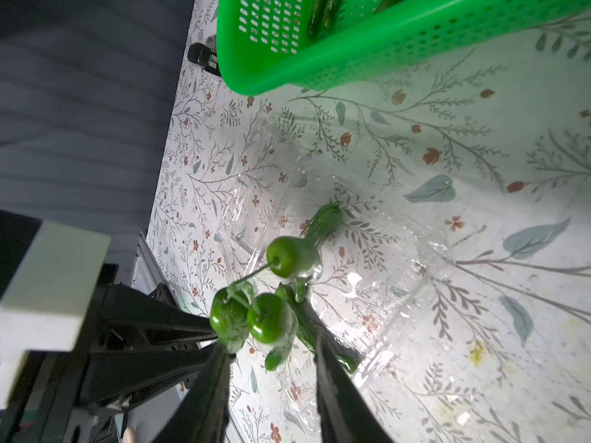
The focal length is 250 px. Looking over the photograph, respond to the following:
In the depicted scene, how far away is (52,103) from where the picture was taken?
42.3 centimetres

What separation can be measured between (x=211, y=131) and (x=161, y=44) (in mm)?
255

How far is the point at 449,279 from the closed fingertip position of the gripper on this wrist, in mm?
149

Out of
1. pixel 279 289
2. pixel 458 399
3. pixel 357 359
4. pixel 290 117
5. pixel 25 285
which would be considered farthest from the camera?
pixel 290 117

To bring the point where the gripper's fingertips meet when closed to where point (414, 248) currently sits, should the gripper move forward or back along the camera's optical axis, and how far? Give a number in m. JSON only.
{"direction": "forward", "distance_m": 0.108}

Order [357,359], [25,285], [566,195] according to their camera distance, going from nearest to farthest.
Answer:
[25,285]
[566,195]
[357,359]

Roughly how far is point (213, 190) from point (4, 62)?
1.308ft

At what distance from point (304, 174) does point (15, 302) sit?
0.243 m

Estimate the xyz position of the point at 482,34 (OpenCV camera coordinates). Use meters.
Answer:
(0.115, -0.109, 0.163)

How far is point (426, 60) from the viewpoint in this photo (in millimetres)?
202

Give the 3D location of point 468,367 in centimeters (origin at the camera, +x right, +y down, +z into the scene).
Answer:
(11.5, 9.2, 18.0)

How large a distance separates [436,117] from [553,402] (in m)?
0.177

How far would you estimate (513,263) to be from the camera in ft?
0.550

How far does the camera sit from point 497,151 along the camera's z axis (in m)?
0.174

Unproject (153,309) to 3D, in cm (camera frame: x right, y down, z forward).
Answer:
(-8.7, 5.0, 14.5)

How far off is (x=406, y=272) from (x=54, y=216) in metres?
0.677

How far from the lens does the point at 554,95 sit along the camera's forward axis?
158 millimetres

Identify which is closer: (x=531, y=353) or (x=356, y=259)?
(x=531, y=353)

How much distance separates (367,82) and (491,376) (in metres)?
0.229

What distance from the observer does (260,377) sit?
0.312 meters

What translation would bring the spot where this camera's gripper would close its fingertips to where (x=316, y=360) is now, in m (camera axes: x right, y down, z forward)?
(0.016, 0.001, 0.002)

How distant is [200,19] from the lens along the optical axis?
455 mm

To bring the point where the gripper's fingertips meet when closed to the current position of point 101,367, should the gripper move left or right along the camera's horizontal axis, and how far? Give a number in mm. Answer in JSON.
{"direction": "left", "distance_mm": 87}

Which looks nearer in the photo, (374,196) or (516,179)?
(516,179)

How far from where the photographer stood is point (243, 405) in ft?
1.093

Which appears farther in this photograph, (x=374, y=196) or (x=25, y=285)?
(x=374, y=196)

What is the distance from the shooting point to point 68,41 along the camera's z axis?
40.4 cm
